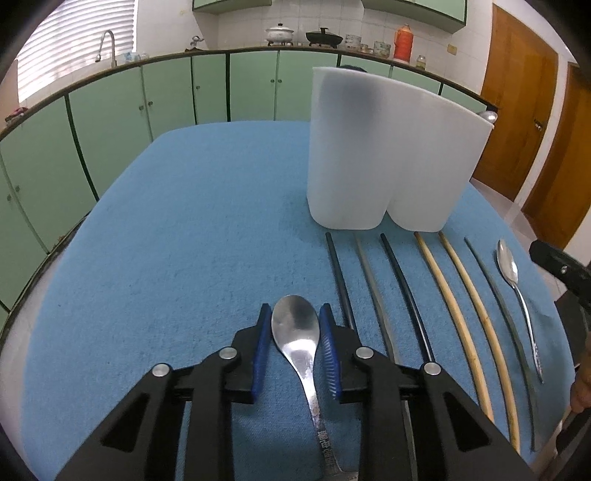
farther from camera: the spot at 187,108 or the spot at 426,77?
the spot at 187,108
In terms of distance from the camera, does the spot at 283,152 exceed the spot at 373,291?
yes
Depth reading at the spot at 333,208? (Unit: centimetres)
about 16.9 cm
Please tell me the depth of the spot at 151,191 as seen from the camera. (Unit: centimetres)
about 20.5 cm
How far off is the spot at 229,82 from whoever took this picture? (Unit: centimetres)
about 149.1 cm
If I drew a straight line from the spot at 283,152 to the spot at 373,291, how long would it be? (Unit: centimetres)
about 21.8 cm
